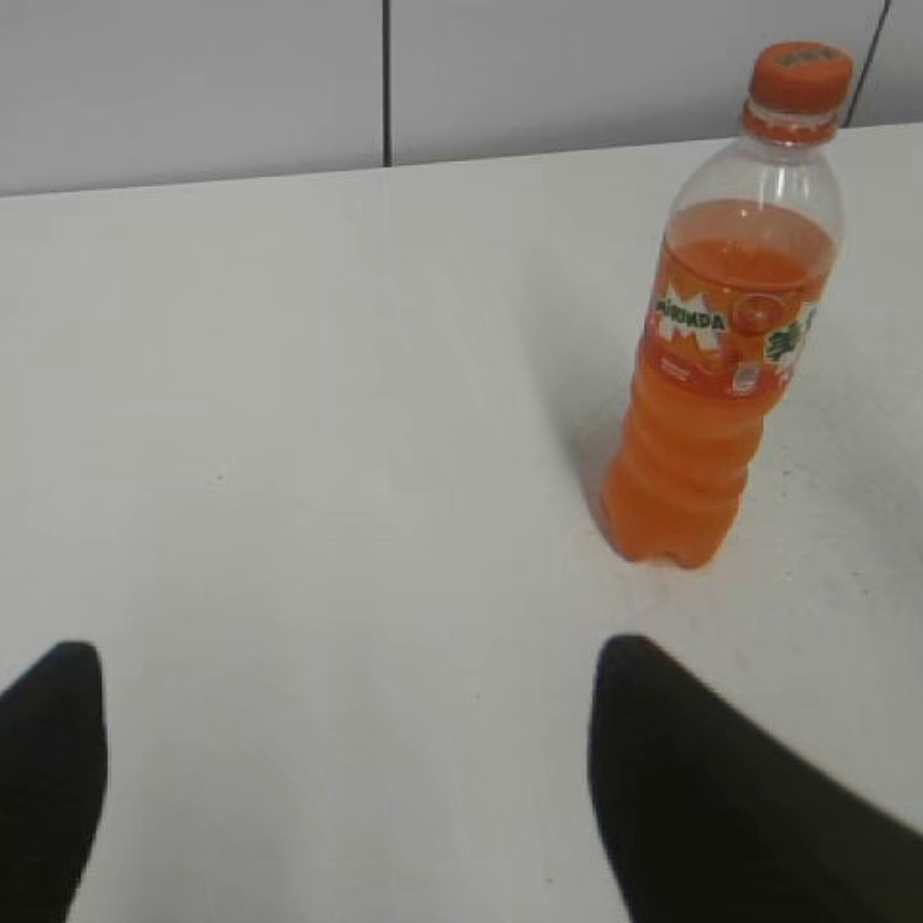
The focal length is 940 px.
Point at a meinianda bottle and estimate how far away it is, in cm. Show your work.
Position in the image: (716, 366)
Opposite edges: (645, 560), (817, 44)
Span in pixels = √((817 − 645)² + (560 − 44)²) = 544 px
Physical span ≈ 22.8 cm
Distance from the camera = focal length × physical span / span in pixels = 940 × 22.8 / 544 = 39.4 cm
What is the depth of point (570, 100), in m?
0.75
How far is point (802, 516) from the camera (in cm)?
46.5
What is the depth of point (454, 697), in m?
0.40
